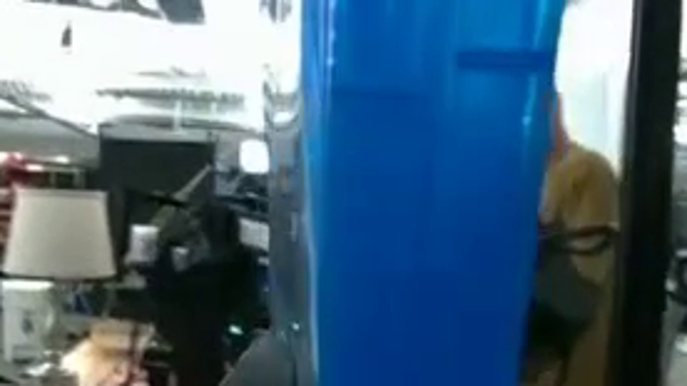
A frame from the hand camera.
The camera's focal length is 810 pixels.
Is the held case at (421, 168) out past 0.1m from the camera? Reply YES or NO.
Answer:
NO.
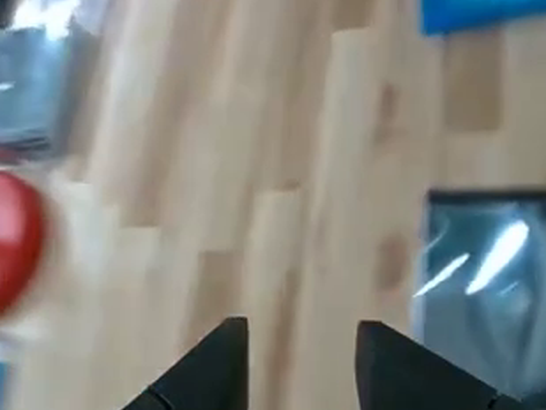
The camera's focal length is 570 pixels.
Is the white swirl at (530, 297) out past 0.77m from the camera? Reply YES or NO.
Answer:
NO.
